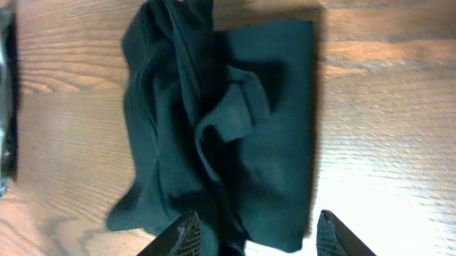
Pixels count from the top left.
Input: What's the range from the camera to the black fabric at pixel (219, 97)? Round it. Say it as you would aloud.
Output: Twenty-two centimetres.
Input: The black fabric at pixel (219, 97), left or right of the fingertips, and how much? Round it. Say it as you would aloud.
Output: Three centimetres to the left.
